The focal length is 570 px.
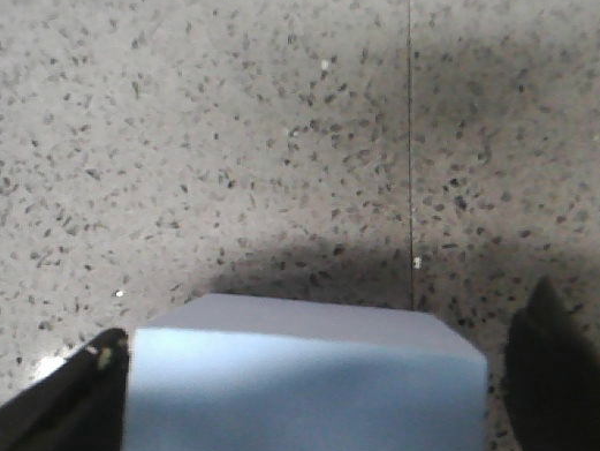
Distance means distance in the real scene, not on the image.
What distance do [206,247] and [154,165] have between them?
0.027m

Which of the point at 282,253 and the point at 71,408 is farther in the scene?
the point at 282,253

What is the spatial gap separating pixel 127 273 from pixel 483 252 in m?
0.096

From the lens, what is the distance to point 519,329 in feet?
0.358

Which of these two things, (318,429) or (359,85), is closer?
(318,429)

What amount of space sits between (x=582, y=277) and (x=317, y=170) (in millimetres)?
76

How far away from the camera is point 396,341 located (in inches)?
3.86

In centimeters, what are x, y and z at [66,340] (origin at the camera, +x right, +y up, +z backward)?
(-6.3, -3.1, -15.6)

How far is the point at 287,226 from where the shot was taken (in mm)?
155

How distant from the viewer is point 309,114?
157mm

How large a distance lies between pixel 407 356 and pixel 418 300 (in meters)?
0.060

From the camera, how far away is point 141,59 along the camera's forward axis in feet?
0.523

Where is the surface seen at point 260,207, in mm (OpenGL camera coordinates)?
(-11, 5, -155)

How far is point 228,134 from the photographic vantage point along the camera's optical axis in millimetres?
157

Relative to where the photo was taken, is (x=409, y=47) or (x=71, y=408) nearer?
(x=71, y=408)

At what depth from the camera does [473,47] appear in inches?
6.13

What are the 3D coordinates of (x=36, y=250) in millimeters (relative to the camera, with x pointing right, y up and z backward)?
(-72, -7, -157)

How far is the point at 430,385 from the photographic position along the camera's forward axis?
93 mm

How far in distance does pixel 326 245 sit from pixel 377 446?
0.225ft

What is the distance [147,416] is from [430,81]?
0.112 meters

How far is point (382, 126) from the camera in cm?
15.5
